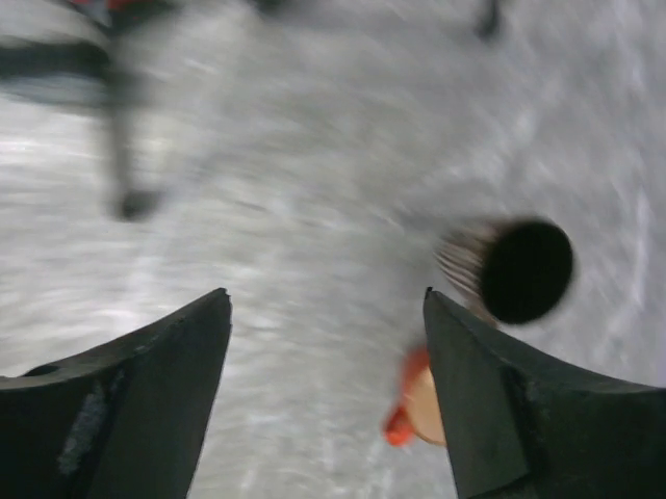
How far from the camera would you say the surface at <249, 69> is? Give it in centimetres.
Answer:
About 27.6 cm.
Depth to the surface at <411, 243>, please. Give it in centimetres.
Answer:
Depth: 31.6 cm.
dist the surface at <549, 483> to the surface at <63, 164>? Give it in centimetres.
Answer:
30.7 cm or so.
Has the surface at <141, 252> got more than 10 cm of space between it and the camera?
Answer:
yep
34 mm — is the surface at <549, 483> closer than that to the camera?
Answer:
nope
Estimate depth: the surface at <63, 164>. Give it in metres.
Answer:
The camera is 0.264 m from the surface at <63, 164>.
